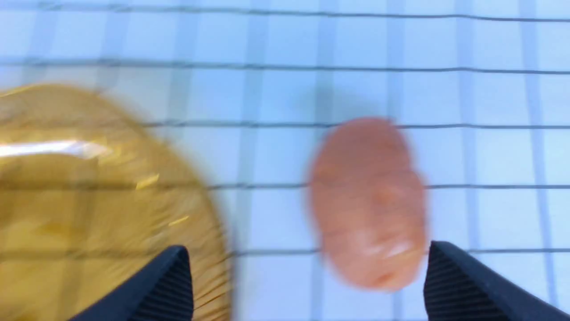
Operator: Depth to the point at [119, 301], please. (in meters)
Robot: 0.085 m
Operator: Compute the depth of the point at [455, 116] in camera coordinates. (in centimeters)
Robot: 27.0 cm
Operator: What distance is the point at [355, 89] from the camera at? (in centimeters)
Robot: 27.1 cm
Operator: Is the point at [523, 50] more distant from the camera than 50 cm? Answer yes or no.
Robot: no
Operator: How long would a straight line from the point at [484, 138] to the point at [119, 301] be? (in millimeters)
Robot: 249 mm
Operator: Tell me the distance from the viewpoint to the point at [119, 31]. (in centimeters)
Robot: 27.2 cm
